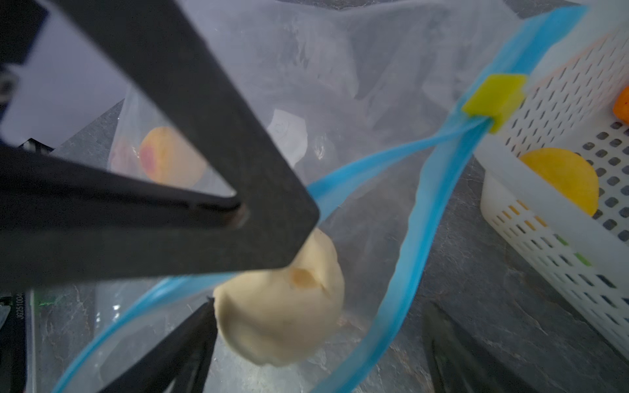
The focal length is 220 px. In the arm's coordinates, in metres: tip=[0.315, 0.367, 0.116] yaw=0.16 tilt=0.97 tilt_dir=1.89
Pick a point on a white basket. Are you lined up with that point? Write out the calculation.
White basket: pixel (575, 247)
Spot straight below the gripper: (318, 315)
Error right in the image ~ 0.103 m
Error up in the image ~ 0.021 m
Image right, in the arm's axes = (cos(yaw), sin(yaw)) = (cos(0.16), sin(0.16)) = (0.987, 0.159)
Image up, in the arm's axes = (-sin(yaw), cos(yaw)) = (-0.159, 0.987)
Move = error right * image right + error up * image up = 0.103 * (0.987, 0.159) + 0.021 * (-0.159, 0.987) = (0.098, 0.037) m
Target = tip + move = (0.315, 0.367) + (0.098, 0.037) = (0.413, 0.404) m
Length of the move = sqrt(0.098**2 + 0.037**2) = 0.105 m
Lined up (within 0.02 m)? 0.105 >= 0.02, so no
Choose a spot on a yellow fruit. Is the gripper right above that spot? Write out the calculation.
Yellow fruit: pixel (560, 165)
Spot straight below the gripper: (318, 315)
Error right in the image ~ 0.152 m
Error up in the image ~ 0.079 m
Image right, in the arm's axes = (cos(yaw), sin(yaw)) = (cos(0.16), sin(0.16)) = (0.987, 0.159)
Image up, in the arm's axes = (-sin(yaw), cos(yaw)) = (-0.159, 0.987)
Move = error right * image right + error up * image up = 0.152 * (0.987, 0.159) + 0.079 * (-0.159, 0.987) = (0.137, 0.102) m
Target = tip + move = (0.315, 0.367) + (0.137, 0.102) = (0.452, 0.469) m
Length of the move = sqrt(0.137**2 + 0.102**2) = 0.171 m
Lined up (within 0.02 m)? 0.171 >= 0.02, so no
